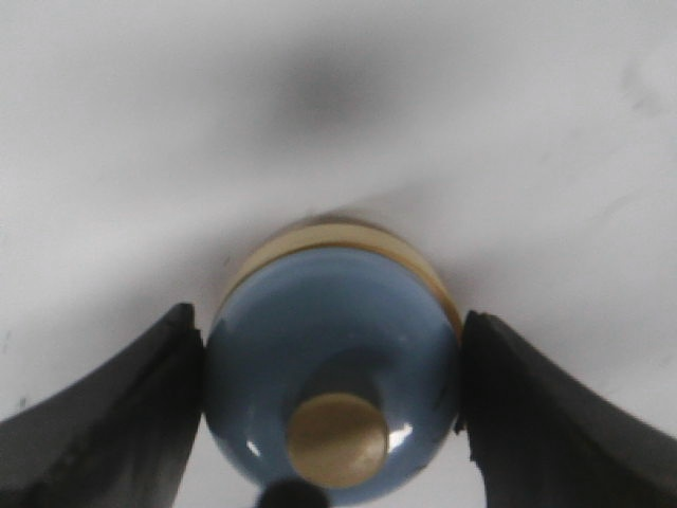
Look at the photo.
pixel (172, 159) distance from lens ... 6 inches
camera range to pixel (258, 485) ... 4 inches
foreground pick, pixel (331, 111) vs pixel (186, 440) ... pixel (186, 440)
distance camera to pixel (383, 450) ... 4 inches
viewer distance to pixel (46, 373) ... 6 inches
range to pixel (441, 44) ... 6 inches
